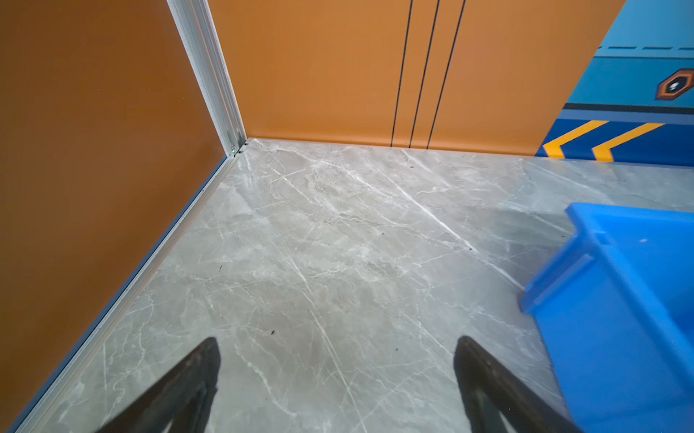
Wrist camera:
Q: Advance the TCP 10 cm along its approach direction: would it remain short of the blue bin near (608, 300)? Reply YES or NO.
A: NO.
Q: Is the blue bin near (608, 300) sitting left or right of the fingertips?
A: Right.
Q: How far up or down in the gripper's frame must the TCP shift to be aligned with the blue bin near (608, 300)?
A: Down: 3.8 cm.
